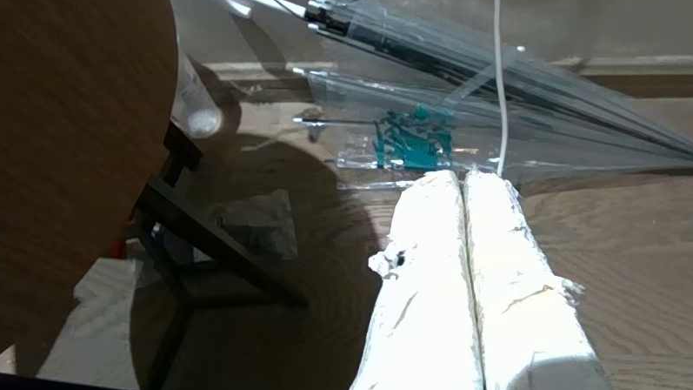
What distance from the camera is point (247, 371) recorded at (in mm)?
711

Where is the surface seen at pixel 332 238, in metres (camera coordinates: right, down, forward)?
(-0.017, 0.061, 0.766)

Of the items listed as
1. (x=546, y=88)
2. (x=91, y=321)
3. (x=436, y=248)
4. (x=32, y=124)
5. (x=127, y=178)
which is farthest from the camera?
(x=91, y=321)

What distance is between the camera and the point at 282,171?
2.715 feet

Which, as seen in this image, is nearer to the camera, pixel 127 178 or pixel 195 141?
pixel 127 178

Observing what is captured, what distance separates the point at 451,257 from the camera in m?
0.093

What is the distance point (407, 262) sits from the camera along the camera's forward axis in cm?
9.4

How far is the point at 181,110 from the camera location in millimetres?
827

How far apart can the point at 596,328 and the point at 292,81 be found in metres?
0.545

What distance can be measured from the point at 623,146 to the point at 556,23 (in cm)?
17.7

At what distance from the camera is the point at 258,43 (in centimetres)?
77.9

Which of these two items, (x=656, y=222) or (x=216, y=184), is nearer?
(x=656, y=222)

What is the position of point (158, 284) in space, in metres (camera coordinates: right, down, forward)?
(-0.253, 0.123, 0.785)

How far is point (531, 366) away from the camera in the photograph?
73 millimetres

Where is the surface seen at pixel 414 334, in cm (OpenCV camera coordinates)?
(1.0, 2.0, 7.9)

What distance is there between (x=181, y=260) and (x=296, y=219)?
165 mm

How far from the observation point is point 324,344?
2.319 feet

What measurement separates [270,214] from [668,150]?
0.540 meters

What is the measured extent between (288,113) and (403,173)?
0.222 metres

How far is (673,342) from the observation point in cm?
63.7

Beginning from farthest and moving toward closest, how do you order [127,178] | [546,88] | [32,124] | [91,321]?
1. [91,321]
2. [546,88]
3. [127,178]
4. [32,124]

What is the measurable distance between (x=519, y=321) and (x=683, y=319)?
2.308 feet

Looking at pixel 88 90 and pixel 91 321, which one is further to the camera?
pixel 91 321
